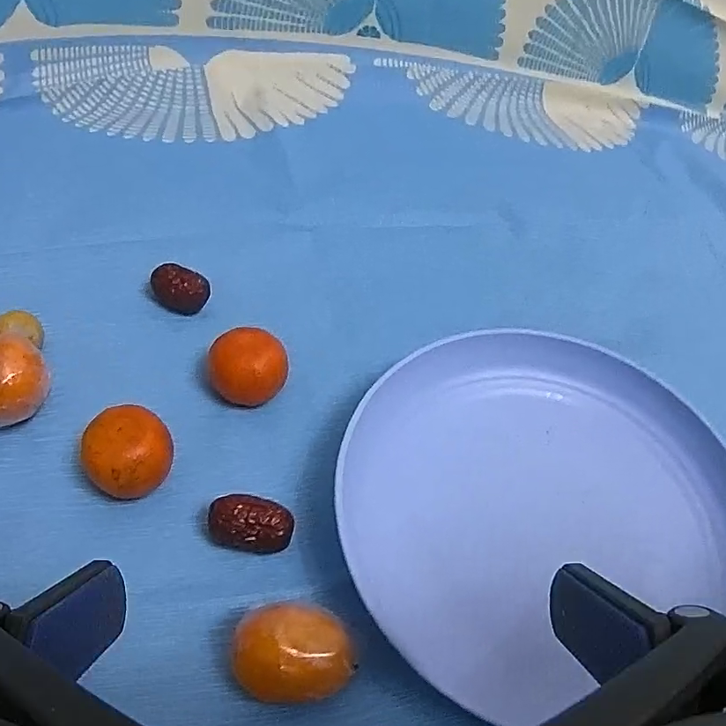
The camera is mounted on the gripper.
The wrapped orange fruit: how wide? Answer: around 5.0 centimetres
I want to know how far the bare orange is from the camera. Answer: around 27.6 centimetres
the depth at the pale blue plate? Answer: around 32.8 centimetres
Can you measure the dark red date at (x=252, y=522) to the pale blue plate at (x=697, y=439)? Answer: around 24.3 centimetres
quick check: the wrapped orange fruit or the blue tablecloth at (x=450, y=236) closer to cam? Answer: the wrapped orange fruit
